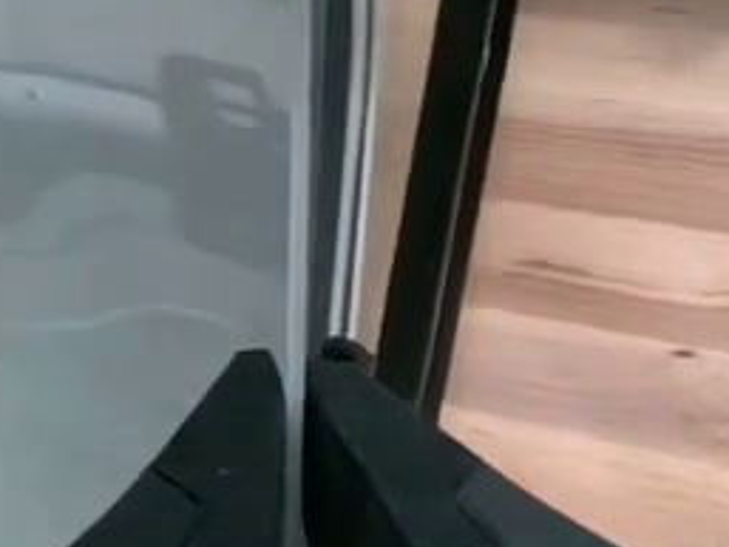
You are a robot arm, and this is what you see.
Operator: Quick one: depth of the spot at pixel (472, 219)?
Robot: 38.4 centimetres
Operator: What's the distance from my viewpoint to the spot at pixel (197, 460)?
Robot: 7.5 centimetres
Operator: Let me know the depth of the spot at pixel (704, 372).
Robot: 38.9 centimetres
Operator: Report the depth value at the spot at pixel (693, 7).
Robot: 36.8 centimetres
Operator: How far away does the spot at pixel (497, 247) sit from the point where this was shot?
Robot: 39.0 centimetres
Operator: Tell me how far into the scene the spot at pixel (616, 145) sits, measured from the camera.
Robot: 37.9 centimetres
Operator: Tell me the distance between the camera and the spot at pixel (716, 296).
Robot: 38.5 centimetres
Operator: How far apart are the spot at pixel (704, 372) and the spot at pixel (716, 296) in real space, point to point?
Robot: 3.0 centimetres
